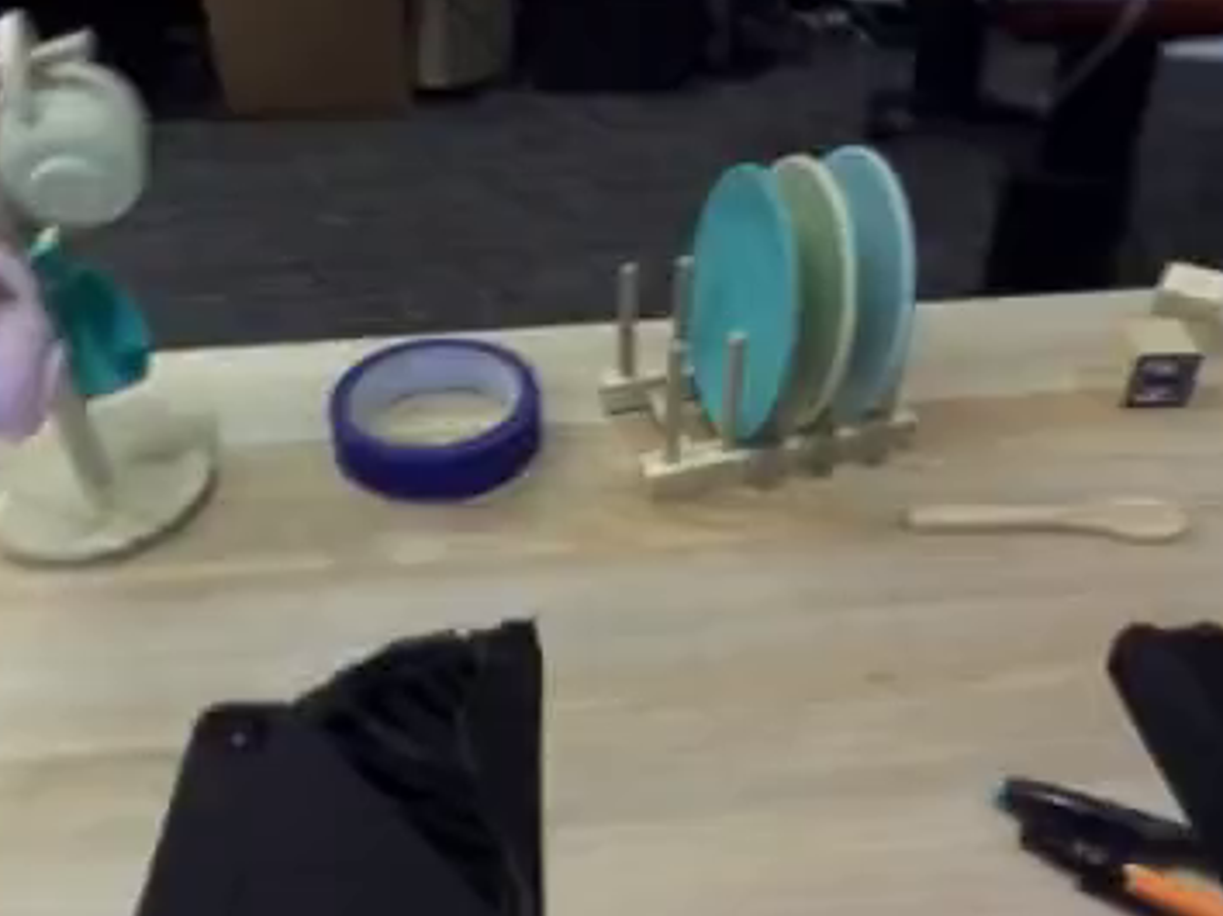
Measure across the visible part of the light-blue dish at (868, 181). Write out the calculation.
Actual size ~ 10.5 cm
Edge pixels: (867, 149), (877, 405)
Size in the image = sqrt((877 - 867)**2 + (405 - 149)**2) = 256 px
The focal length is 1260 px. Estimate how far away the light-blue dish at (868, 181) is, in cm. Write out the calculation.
Distance from the camera = focal length * actual size / size in the image = 1260 * 10.5 / 256 = 51.7 cm
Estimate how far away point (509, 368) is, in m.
0.591
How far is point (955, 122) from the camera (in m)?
2.807
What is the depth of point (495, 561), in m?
0.526
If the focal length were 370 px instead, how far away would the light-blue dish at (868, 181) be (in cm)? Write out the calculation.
Distance from the camera = focal length * actual size / size in the image = 370 * 10.5 / 256 = 15.2 cm
